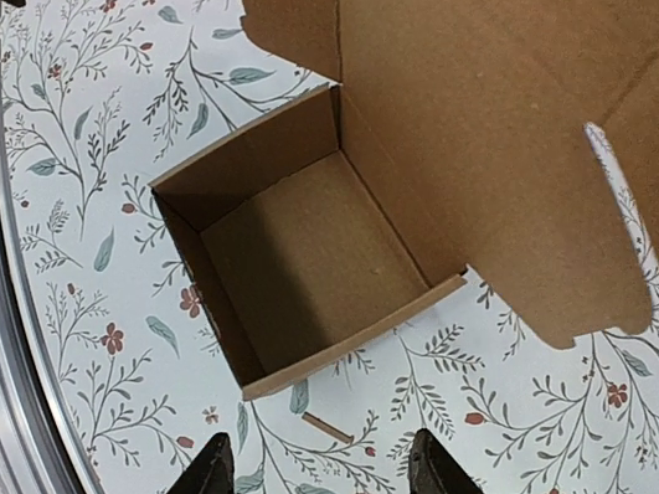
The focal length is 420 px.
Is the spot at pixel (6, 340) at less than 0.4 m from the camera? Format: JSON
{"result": true}
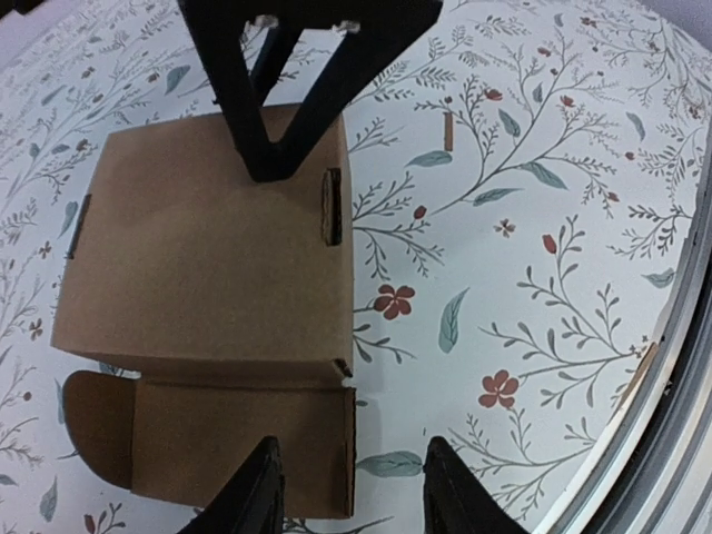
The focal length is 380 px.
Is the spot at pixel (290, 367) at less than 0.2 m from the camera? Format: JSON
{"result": true}
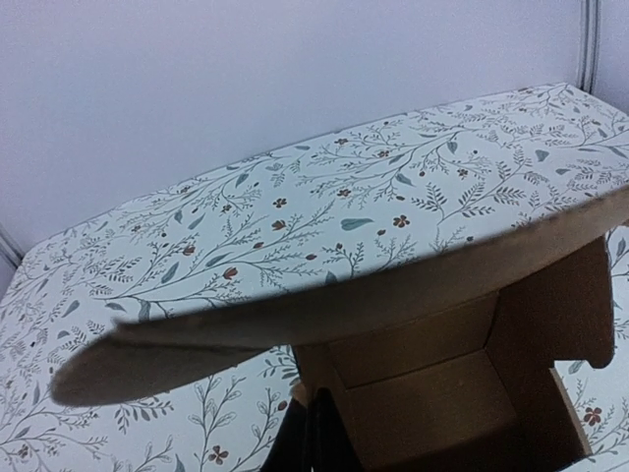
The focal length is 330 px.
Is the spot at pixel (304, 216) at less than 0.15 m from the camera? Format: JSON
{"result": false}
